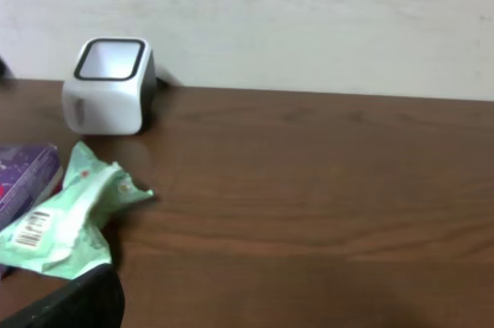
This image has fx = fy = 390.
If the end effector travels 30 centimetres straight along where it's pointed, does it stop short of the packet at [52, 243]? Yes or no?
No.
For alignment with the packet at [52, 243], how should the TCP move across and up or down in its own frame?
It's 0.178 metres to the left and 0.100 metres down.
